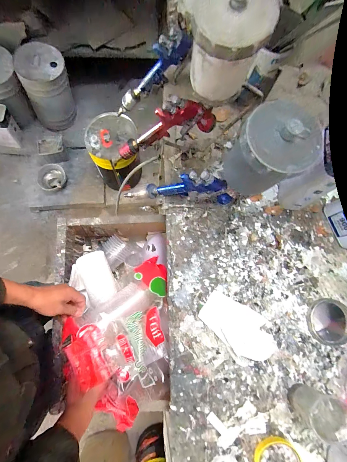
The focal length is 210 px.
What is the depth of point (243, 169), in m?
0.371
